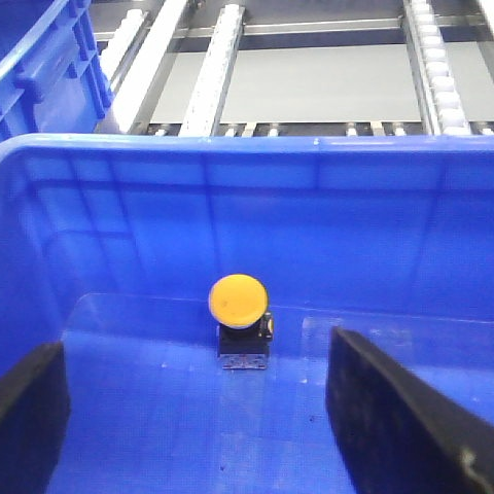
(1) How far must the arm move sideways so the gripper is aligned with the box seen at column 272, row 149?
Solution: right 1.8 in
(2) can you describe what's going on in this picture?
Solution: the camera is looking into a blue plastic bin that holds a small item with a round orange top and a black base. two dark, blurry gripper fingers show at the bottom of the view. behind the bin there are metal rails with rollers and part of another blue container.
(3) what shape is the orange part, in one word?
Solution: round
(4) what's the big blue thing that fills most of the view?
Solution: a blue plastic bin
(5) How far is the box seen at column 272, row 149 in front of your fingers, counting only the direction they point?
Solution: 8.0 in
(6) For the next grasp on the yellow button seen at column 240, row 301, shift left or shift right?
Solution: right
(7) In the gripper's own frame, where vertically is the box seen at column 272, row 149 compared with the gripper's line of pointing?
Solution: up 0.5 in
